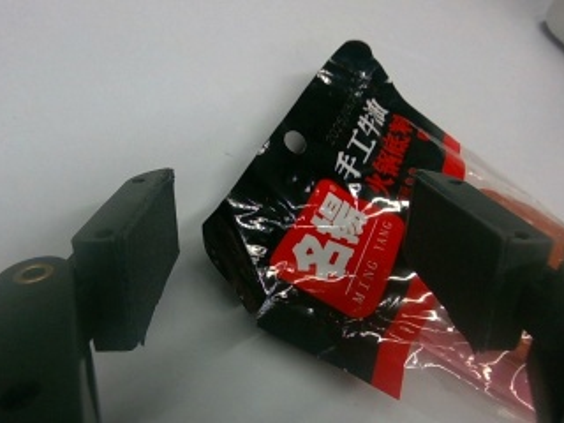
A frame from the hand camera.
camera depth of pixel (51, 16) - 14.2 cm
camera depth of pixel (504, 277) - 7.3 cm
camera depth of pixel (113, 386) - 9.0 cm
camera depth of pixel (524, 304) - 7.4 cm
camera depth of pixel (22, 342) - 5.3 cm
